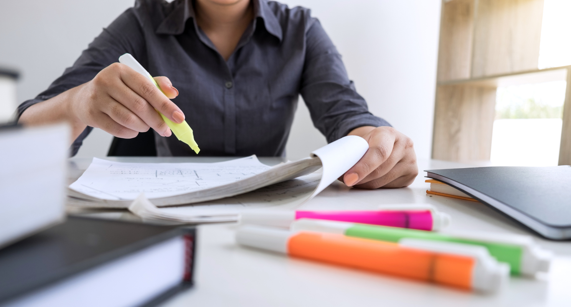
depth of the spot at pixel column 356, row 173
~398mm
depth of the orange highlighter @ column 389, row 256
~206mm
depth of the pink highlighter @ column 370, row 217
~266mm
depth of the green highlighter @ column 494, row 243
~207mm
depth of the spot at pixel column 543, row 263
~205mm
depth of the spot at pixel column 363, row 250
~213mm
